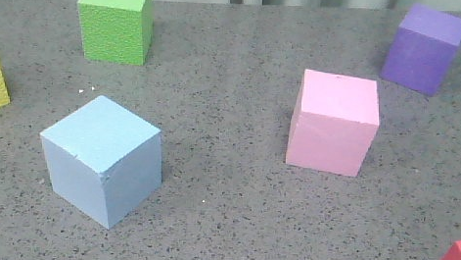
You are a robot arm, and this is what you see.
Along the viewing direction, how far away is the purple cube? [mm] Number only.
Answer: 469
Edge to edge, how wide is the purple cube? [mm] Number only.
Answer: 59
